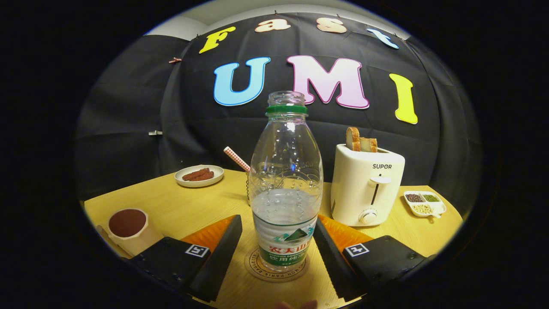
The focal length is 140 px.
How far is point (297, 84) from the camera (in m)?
0.514
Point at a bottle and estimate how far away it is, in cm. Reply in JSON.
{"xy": [285, 189], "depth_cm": 9.2}
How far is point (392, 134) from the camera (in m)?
0.452
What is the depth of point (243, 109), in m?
0.602
